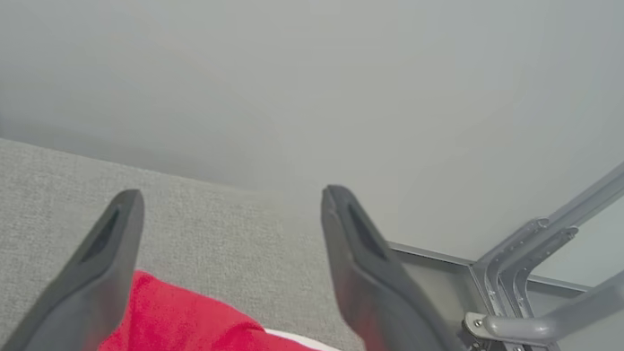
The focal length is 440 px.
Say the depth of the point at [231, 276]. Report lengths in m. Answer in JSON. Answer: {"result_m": 0.292}
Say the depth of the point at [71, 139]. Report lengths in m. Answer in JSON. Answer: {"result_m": 0.573}
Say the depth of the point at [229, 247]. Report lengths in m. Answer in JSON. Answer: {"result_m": 0.308}
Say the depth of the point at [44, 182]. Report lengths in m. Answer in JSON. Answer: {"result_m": 0.272}
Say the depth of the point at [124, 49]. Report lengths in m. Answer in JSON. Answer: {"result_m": 0.495}
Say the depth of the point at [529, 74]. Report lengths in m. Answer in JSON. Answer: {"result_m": 0.601}
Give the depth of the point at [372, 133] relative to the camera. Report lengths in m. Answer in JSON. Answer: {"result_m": 0.638}
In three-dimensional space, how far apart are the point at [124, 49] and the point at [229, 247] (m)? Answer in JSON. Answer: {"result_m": 0.320}
